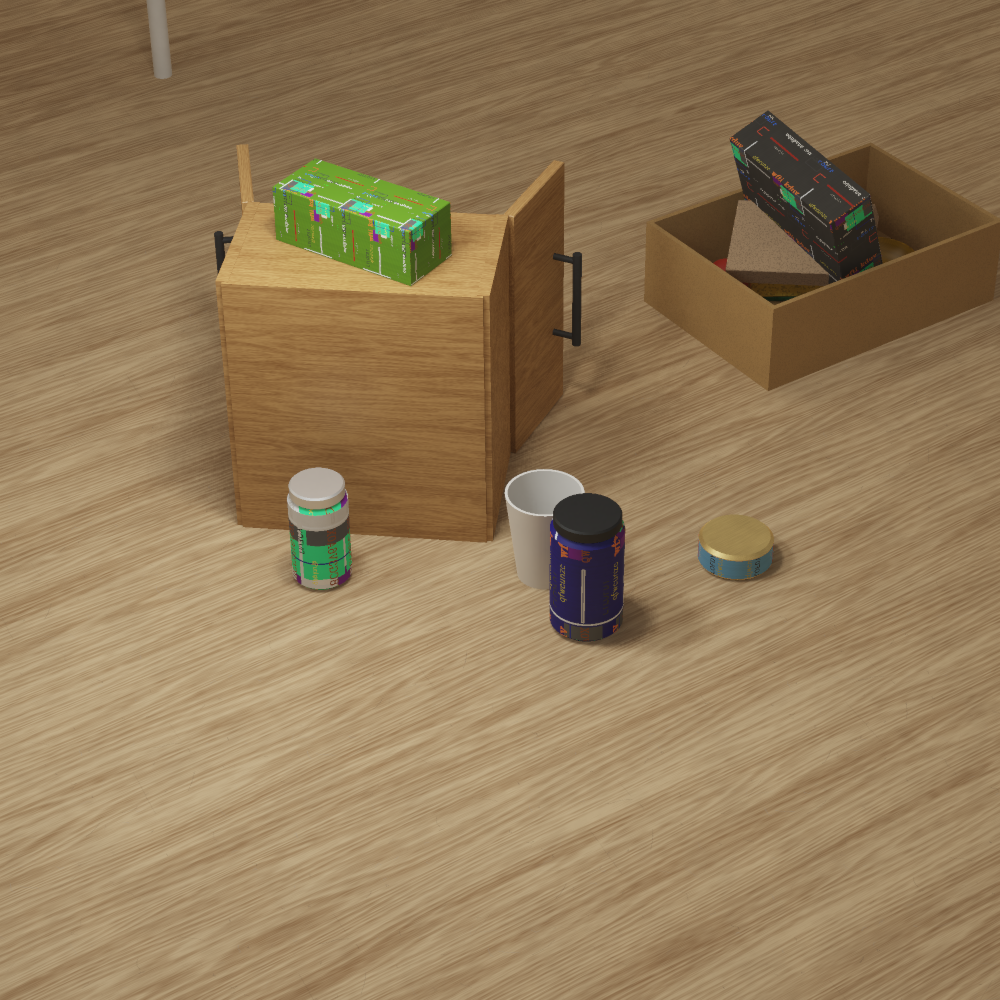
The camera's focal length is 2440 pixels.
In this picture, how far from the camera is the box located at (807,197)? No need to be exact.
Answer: 10 feet
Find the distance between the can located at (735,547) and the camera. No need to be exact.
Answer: 9 feet
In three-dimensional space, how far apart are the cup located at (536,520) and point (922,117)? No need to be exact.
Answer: 4 feet
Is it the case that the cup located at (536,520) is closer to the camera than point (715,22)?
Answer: Yes
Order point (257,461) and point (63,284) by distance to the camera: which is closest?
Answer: Point (257,461)
